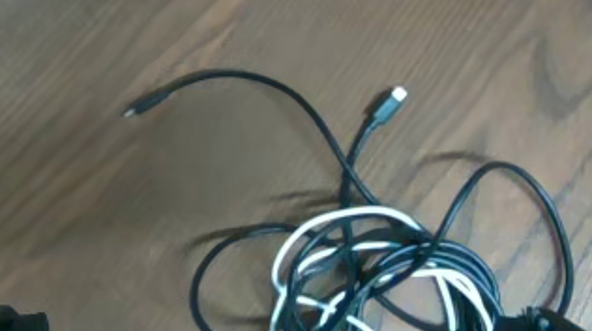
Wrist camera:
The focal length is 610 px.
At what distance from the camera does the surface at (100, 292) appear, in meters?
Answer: 0.376
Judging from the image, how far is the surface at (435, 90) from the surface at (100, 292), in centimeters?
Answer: 25.3
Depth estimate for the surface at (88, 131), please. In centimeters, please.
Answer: 40.4
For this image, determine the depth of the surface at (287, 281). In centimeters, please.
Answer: 36.8
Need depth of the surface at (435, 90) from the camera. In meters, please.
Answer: 0.411
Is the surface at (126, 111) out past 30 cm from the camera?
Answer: Yes
